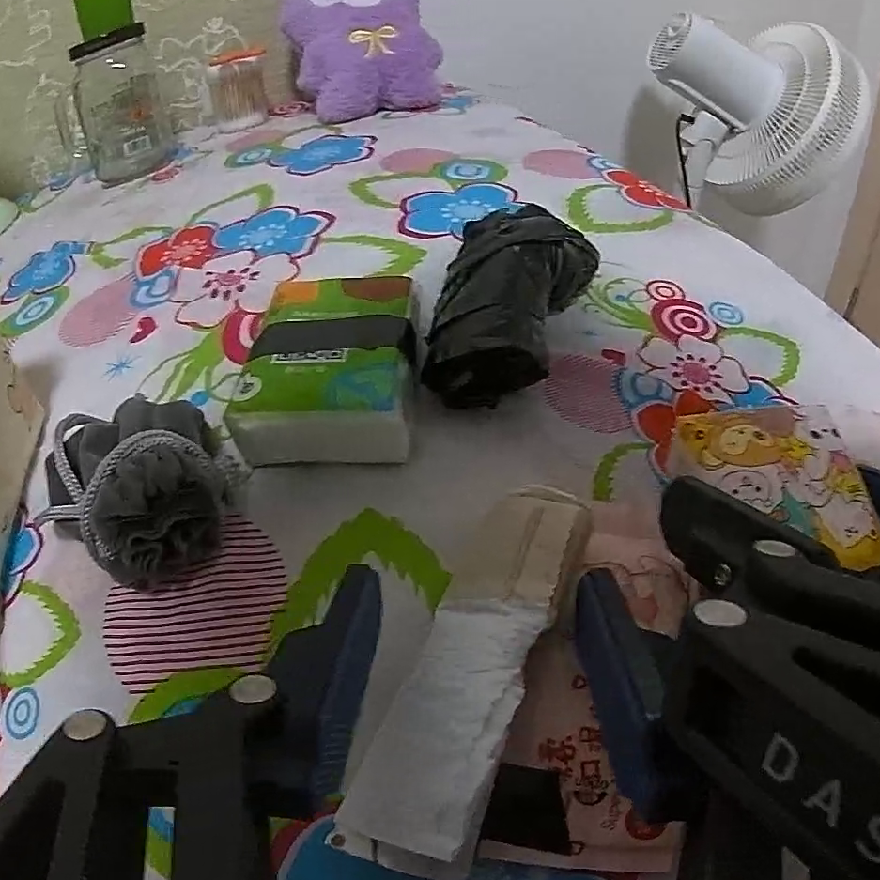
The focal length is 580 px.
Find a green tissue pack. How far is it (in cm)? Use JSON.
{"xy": [326, 376], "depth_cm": 16.5}
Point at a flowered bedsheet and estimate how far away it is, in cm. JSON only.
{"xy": [373, 509], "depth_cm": 16.3}
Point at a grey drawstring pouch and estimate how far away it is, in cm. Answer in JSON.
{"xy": [147, 500], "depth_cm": 12.6}
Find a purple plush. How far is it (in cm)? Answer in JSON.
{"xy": [363, 28], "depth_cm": 42.6}
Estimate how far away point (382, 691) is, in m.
0.124
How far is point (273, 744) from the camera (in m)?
0.070
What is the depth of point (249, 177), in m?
0.370
